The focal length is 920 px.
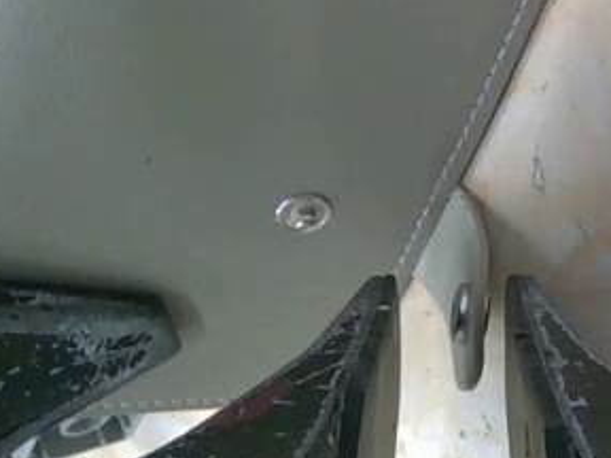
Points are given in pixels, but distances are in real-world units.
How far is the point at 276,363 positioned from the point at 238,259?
29 mm

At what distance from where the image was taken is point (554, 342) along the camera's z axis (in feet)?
0.356

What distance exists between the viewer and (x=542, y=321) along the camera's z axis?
11.6 cm

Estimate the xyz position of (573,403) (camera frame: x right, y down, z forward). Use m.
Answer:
(0.027, 0.018, 0.090)

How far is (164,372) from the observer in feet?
0.556

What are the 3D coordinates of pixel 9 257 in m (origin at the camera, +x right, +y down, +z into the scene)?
(-0.042, 0.004, 0.145)

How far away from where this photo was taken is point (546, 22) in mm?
138

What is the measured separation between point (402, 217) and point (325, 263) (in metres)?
0.015

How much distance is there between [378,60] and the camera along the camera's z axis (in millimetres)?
134

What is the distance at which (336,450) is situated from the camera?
0.088 metres

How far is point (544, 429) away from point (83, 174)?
7.6 cm

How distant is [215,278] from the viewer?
0.517 feet

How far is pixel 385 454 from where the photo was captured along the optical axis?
135 mm

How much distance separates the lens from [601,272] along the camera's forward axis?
13.6cm

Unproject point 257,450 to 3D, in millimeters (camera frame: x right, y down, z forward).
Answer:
(-4, 19, 82)

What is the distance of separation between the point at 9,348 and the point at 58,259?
0.047 ft

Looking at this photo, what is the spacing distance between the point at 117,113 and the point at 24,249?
0.090 feet
